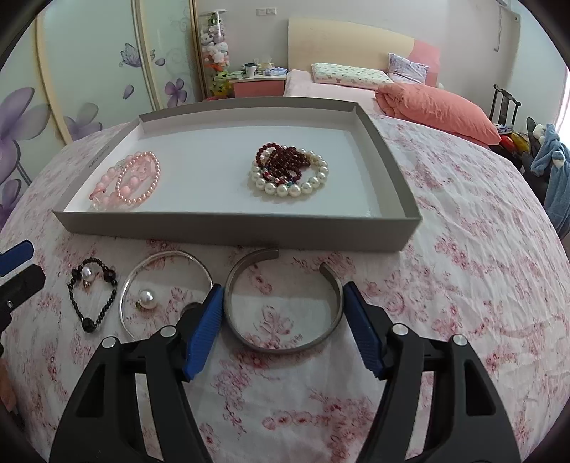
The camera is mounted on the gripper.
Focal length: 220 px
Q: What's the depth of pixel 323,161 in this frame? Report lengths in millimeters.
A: 188 millimeters.
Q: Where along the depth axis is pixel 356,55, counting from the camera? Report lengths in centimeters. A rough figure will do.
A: 143 centimeters.
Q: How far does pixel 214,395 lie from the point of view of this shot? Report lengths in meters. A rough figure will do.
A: 0.09 meters.
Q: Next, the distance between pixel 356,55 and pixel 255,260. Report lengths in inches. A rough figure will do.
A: 86 inches.
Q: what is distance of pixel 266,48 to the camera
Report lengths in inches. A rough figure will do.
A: 60 inches.
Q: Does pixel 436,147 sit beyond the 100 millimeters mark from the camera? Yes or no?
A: Yes.
